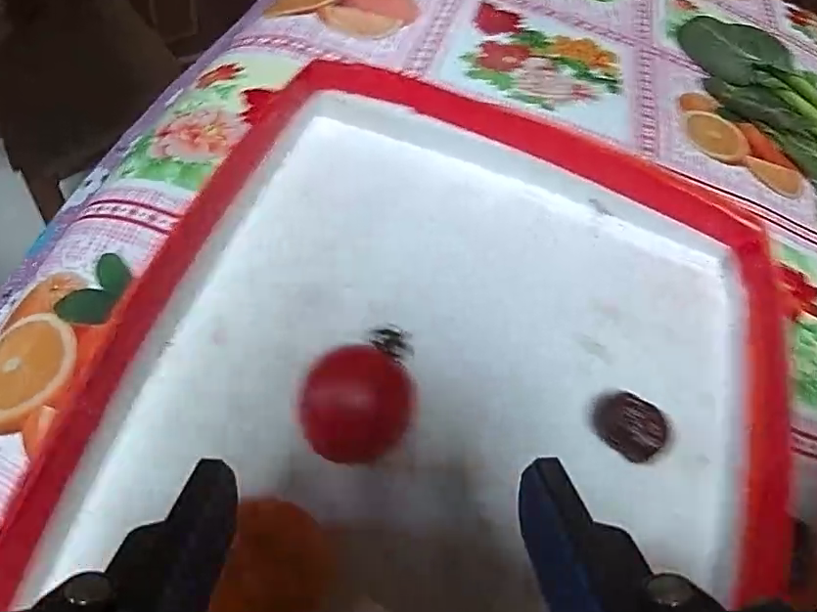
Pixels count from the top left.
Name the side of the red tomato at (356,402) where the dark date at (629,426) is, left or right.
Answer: right
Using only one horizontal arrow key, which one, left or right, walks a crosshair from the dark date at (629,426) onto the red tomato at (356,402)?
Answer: left
